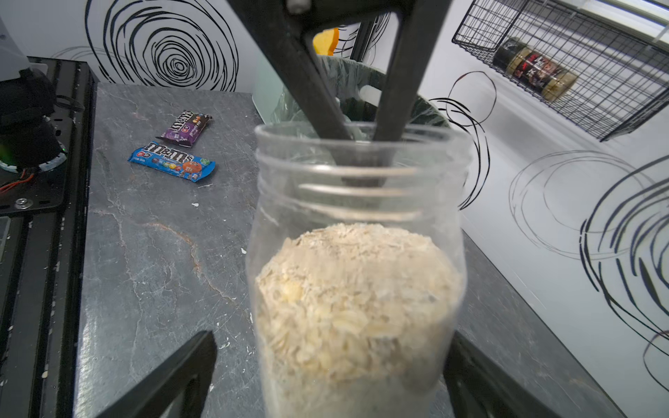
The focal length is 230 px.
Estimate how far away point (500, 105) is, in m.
0.53
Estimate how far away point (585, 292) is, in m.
0.45
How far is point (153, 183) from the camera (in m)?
0.40
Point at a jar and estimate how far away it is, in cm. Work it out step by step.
Position in the image: (533, 68)
Endpoints: (499, 47), (566, 91)
Apparent size = √((566 - 499)² + (91 - 47)²) = 80 px
Real size ≈ 11.1 cm
Distance from the camera = focal length · real size / apparent size = 230 · 11.1 / 80 = 31.9 cm
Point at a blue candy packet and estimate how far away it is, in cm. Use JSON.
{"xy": [191, 167], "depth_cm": 42.3}
